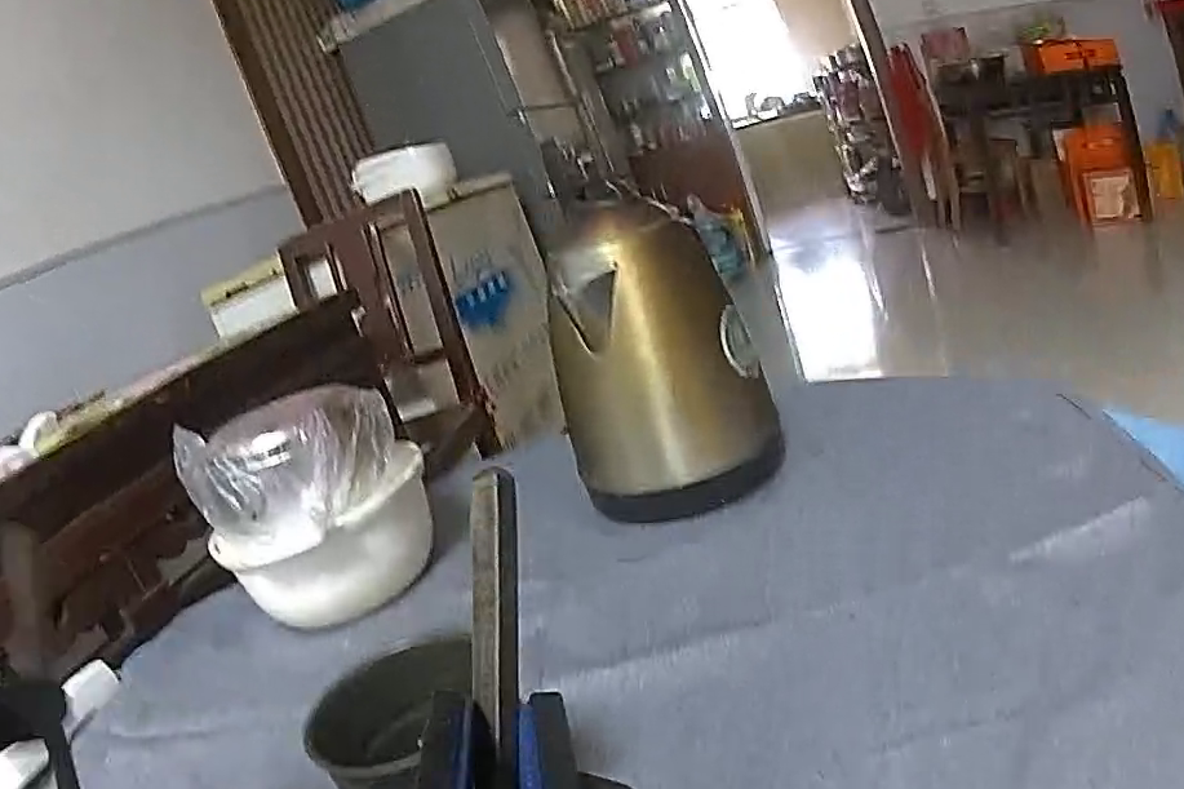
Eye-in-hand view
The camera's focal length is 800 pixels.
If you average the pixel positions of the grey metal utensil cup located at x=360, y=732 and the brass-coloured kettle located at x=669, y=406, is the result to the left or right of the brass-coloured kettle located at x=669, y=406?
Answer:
left
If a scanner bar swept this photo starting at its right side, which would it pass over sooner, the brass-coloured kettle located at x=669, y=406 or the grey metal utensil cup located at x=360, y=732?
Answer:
the brass-coloured kettle
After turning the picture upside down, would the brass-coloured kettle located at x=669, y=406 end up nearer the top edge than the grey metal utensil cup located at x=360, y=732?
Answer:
no
